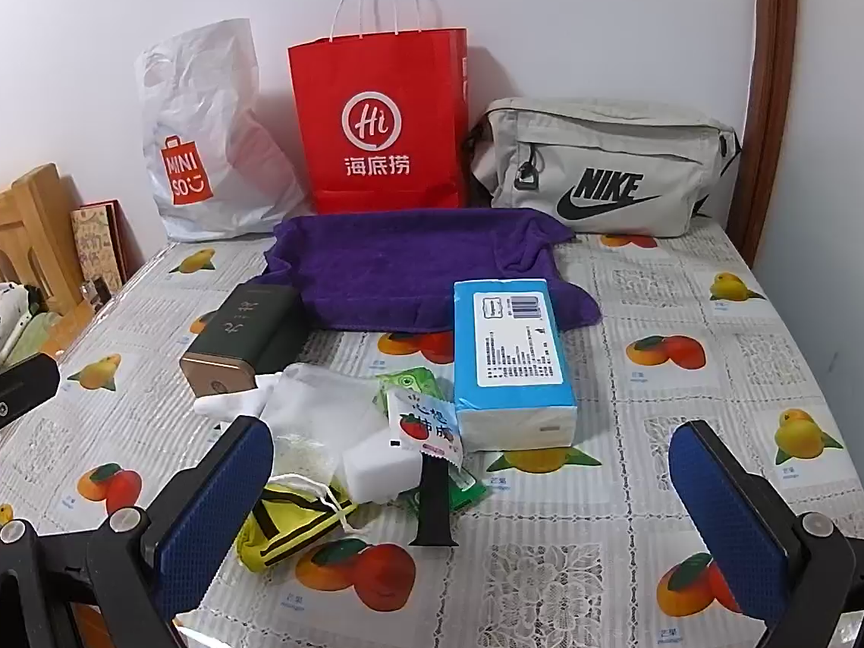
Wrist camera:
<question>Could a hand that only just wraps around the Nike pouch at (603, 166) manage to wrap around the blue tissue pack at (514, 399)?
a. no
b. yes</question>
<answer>b</answer>
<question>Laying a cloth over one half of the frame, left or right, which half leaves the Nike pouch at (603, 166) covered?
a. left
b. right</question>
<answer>b</answer>
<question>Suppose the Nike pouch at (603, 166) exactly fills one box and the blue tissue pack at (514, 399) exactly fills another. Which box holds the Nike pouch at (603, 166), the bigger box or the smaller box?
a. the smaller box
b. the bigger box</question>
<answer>b</answer>
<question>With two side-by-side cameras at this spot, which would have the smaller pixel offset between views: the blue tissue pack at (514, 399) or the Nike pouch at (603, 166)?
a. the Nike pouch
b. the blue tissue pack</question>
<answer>a</answer>
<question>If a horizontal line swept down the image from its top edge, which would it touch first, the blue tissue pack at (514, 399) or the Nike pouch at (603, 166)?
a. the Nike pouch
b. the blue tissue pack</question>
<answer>a</answer>
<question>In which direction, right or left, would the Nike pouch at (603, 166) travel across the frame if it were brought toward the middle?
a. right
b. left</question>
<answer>b</answer>
